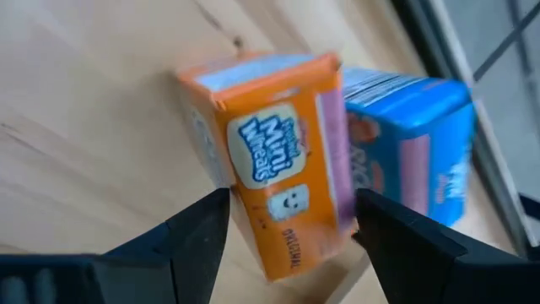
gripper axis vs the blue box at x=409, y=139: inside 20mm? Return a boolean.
False
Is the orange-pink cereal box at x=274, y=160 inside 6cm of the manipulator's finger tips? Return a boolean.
True
